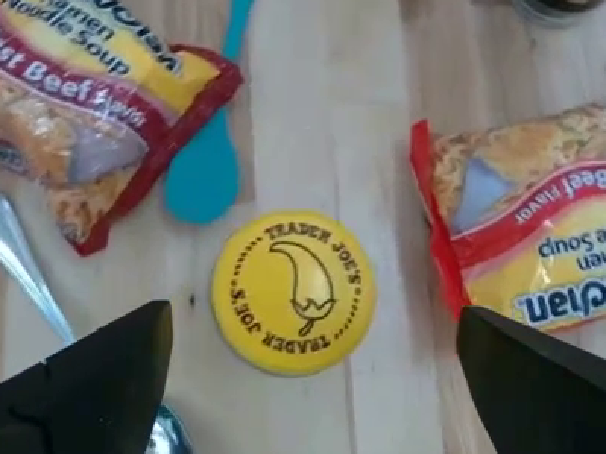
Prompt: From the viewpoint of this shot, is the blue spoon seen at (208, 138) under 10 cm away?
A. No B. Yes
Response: A

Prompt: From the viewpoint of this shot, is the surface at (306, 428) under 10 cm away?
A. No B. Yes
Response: A

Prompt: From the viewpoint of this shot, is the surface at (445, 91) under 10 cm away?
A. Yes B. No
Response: B

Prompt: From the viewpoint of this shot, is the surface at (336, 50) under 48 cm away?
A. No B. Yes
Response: B

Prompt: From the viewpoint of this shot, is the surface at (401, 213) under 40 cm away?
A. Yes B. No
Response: A

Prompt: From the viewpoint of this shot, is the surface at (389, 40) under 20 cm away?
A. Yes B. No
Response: B

